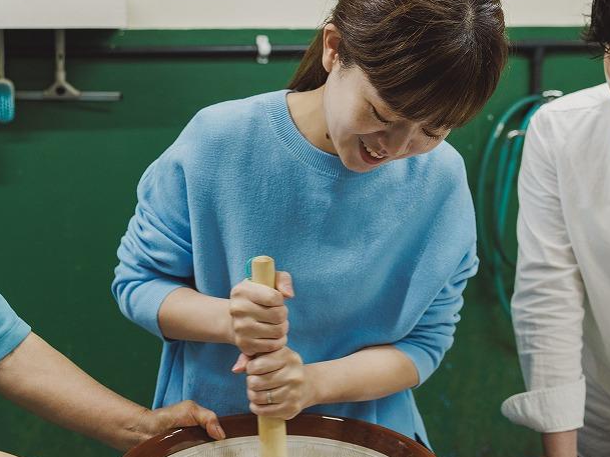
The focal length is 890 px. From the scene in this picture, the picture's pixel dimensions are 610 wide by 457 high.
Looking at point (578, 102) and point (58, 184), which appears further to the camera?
point (58, 184)

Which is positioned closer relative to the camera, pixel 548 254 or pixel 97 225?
pixel 548 254

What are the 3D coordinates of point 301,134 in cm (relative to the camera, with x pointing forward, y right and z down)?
(135, -1, -14)

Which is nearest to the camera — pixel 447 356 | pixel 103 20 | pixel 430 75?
pixel 430 75

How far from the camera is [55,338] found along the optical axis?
254 centimetres

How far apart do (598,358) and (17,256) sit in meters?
1.55

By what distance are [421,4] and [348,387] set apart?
57cm

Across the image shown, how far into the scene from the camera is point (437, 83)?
113 cm

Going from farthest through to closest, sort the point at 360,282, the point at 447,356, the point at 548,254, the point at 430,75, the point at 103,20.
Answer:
the point at 447,356 > the point at 103,20 > the point at 548,254 > the point at 360,282 > the point at 430,75

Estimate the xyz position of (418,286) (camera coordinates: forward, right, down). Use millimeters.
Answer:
(1389, 174, 89)

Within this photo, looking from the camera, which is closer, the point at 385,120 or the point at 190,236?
the point at 385,120

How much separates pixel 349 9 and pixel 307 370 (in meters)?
0.52

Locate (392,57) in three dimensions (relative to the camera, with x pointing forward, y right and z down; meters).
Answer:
(1.13, 0.11, -0.22)

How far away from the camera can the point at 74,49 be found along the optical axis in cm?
239

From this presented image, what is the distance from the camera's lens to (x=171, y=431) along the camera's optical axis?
127 cm

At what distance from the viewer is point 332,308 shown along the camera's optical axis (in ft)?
4.53

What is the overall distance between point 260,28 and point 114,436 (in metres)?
1.44

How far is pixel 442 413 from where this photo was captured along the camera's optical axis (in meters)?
2.94

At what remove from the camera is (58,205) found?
8.12 feet

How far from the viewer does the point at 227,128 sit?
1356 millimetres

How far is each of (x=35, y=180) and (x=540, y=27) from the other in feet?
5.23

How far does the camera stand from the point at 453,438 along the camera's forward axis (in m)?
2.98

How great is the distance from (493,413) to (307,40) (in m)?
1.38
